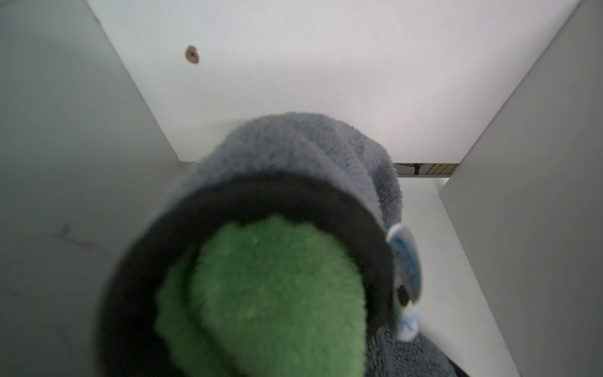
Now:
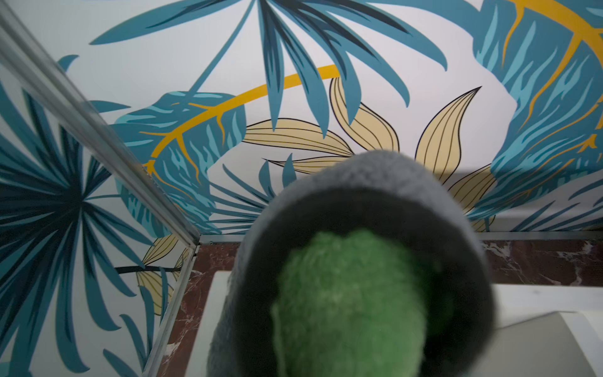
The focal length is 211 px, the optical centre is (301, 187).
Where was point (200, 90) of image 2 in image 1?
out of view
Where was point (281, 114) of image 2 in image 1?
out of view
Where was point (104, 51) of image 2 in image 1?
out of view
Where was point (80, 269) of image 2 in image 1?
out of view
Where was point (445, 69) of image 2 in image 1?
out of view
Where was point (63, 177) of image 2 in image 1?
out of view
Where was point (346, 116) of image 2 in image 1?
out of view
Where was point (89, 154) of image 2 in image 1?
out of view
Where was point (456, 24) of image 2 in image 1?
out of view
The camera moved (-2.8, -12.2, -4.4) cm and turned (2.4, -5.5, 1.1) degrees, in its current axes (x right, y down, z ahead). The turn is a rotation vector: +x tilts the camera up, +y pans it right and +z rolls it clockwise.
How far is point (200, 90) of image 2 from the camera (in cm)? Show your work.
Same point in image 1: out of view, so can't triangulate
Estimated depth: about 30.1 cm
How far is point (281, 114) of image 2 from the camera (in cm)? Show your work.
Same point in image 1: out of view, so can't triangulate
Estimated depth: about 32.5 cm
